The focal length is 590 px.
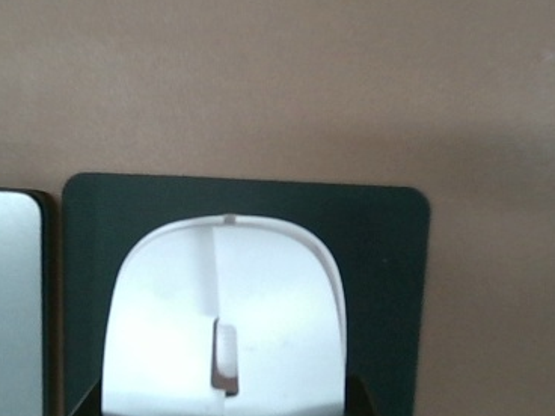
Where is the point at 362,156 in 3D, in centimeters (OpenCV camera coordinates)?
(3.7, -2.3, 25.5)

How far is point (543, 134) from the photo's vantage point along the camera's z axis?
252 millimetres

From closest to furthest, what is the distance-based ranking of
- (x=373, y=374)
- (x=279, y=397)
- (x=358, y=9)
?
1. (x=279, y=397)
2. (x=358, y=9)
3. (x=373, y=374)

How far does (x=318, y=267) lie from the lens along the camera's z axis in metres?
0.132

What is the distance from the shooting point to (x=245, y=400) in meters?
0.128

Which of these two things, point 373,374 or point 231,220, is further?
point 373,374

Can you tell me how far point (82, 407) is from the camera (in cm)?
14.0

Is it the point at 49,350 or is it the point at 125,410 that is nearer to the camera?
the point at 125,410

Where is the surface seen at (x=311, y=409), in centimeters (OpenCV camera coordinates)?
(0.7, 4.5, 13.0)

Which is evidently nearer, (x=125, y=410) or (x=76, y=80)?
(x=125, y=410)

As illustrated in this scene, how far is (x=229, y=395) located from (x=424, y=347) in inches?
6.27

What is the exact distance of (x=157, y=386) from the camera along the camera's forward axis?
0.129 meters

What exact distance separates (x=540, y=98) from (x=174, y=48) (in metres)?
0.158

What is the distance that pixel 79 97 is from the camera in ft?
0.836

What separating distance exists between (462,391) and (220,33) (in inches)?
7.60

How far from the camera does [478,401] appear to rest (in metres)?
0.269

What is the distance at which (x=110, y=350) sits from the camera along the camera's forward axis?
0.131 meters

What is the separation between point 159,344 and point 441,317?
168mm

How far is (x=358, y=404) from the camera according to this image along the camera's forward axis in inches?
5.62

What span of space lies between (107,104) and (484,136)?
0.540ft

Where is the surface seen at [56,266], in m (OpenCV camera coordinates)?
(-0.101, 0.027, 0.265)

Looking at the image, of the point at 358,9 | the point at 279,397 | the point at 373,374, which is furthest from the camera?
the point at 373,374
